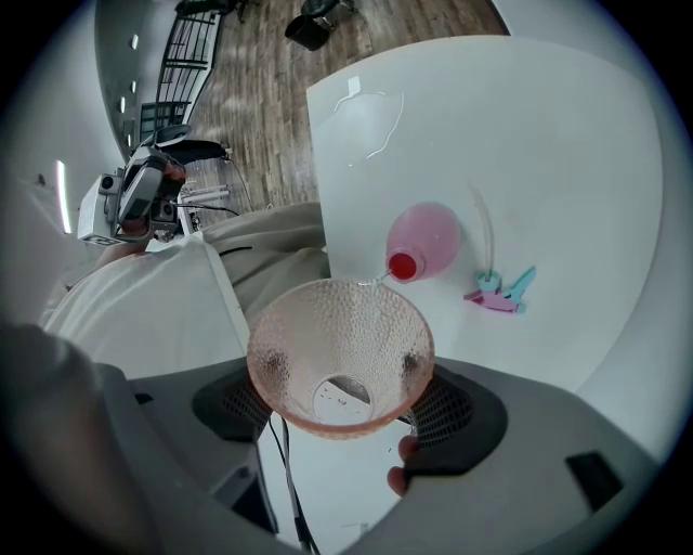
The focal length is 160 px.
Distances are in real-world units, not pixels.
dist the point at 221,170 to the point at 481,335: 335.4cm
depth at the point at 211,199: 205.4cm
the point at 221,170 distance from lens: 201.7cm
